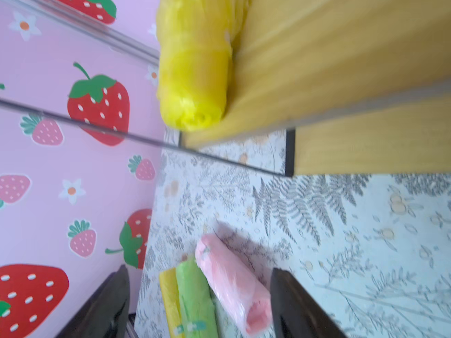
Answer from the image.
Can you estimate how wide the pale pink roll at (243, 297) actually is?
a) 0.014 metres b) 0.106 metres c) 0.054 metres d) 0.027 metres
c) 0.054 metres
